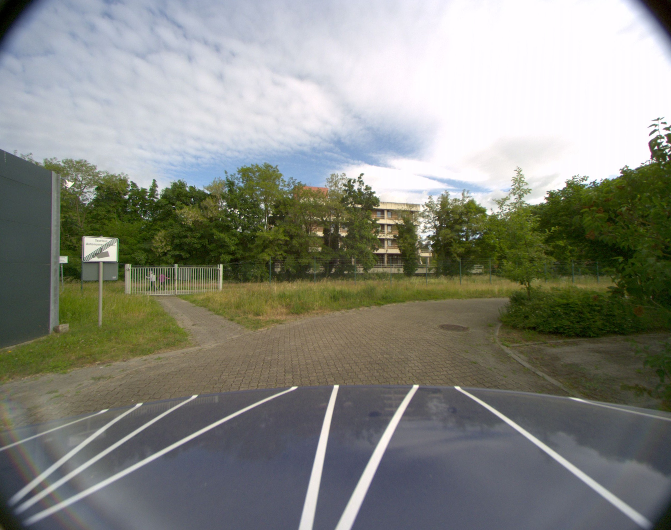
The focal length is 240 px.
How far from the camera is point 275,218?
30.4m

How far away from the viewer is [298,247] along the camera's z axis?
25.3m

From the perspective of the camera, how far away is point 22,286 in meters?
4.79

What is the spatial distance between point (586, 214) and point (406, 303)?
903 cm

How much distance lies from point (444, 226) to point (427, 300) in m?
26.8

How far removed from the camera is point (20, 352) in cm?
469

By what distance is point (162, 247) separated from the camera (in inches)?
922

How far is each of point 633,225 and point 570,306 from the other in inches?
141

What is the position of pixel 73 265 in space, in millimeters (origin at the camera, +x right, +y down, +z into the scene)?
(-5625, -54, 5031)

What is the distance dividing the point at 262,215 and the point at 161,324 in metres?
21.4

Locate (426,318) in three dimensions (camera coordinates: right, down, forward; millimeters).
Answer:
(3185, 1805, 8339)

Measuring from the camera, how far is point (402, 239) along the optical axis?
3468 cm

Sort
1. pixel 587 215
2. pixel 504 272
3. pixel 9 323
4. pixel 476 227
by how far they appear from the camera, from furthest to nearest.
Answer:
pixel 476 227 > pixel 504 272 > pixel 9 323 > pixel 587 215

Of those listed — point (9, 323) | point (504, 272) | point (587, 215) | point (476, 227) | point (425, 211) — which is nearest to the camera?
point (587, 215)

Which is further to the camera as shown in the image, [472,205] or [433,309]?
[472,205]

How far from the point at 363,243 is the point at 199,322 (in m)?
22.2

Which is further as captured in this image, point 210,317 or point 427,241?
point 427,241

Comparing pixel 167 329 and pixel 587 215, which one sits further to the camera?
pixel 167 329

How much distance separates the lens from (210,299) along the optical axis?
13.1 metres

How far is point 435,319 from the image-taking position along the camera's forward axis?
8251 millimetres

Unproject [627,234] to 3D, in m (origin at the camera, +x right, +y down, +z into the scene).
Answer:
(3.60, -0.41, 2.92)

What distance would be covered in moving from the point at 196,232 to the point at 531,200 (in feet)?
90.9

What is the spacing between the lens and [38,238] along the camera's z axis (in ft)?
16.6
